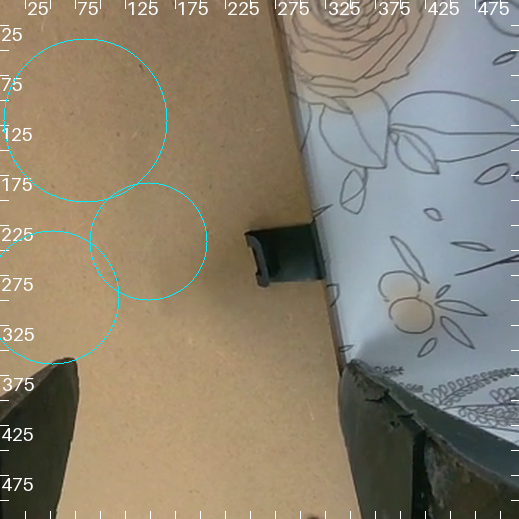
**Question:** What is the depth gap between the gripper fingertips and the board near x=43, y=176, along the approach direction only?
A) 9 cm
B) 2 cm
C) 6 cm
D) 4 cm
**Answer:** C) 6 cm

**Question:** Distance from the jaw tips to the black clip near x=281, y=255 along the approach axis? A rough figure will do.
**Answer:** 2 cm

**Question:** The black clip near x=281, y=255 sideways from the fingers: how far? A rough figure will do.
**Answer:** right: 2 cm

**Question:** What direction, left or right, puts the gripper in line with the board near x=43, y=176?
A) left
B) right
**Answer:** A) left

